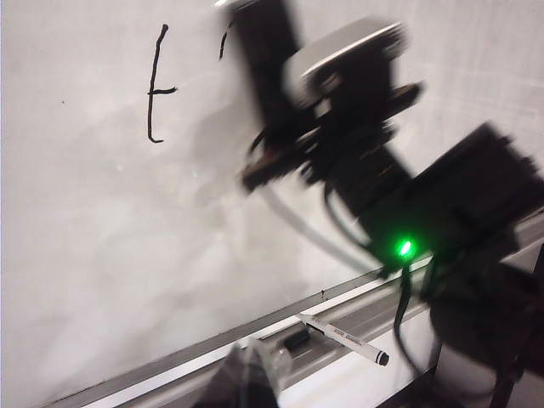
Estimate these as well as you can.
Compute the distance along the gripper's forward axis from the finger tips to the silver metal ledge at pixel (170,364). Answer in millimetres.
The silver metal ledge at pixel (170,364): 211mm.

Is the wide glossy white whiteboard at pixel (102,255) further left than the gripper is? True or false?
true

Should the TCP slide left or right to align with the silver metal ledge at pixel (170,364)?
Should be left.

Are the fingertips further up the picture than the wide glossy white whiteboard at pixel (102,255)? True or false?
False.

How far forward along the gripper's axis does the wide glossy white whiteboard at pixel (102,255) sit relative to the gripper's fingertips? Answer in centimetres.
20.3cm.

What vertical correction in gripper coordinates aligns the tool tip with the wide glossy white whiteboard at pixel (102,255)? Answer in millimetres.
Move 119mm down.

